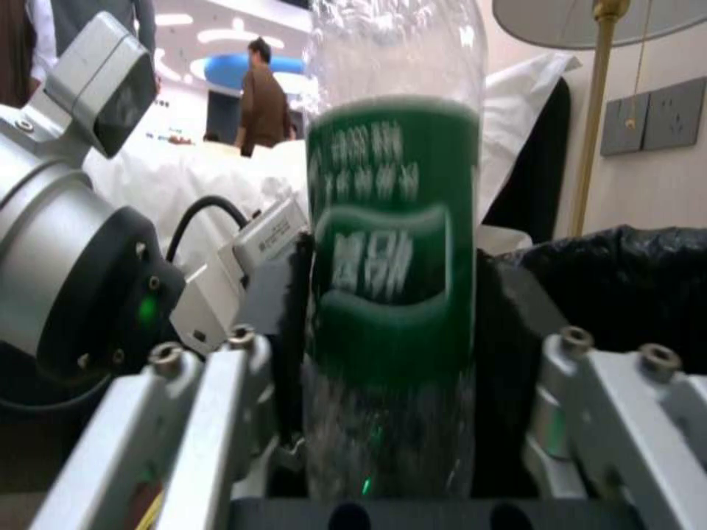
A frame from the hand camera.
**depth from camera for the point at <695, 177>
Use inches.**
24.9in

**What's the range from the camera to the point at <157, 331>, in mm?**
180mm

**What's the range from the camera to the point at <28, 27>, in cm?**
194.2cm

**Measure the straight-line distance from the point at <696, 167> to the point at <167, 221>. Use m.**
0.921m

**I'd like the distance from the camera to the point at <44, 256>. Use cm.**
15.0cm

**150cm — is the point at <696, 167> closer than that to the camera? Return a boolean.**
true

